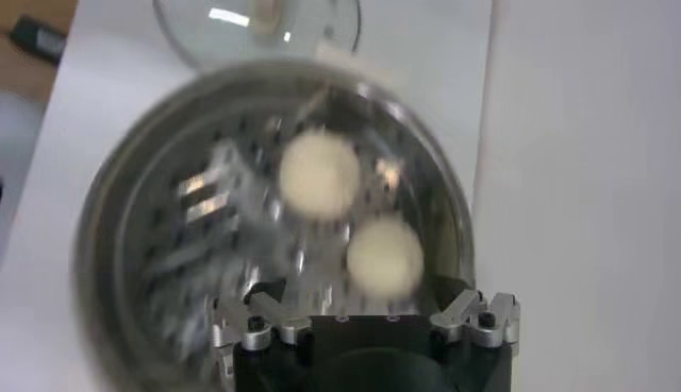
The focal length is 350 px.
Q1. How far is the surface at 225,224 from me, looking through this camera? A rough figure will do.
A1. about 31 cm

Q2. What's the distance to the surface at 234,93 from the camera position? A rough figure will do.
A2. about 30 cm

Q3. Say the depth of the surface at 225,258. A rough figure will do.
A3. about 31 cm

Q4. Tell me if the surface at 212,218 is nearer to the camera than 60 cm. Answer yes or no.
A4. yes

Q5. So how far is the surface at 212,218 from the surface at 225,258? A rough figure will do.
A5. about 4 cm

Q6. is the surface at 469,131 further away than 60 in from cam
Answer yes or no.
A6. no

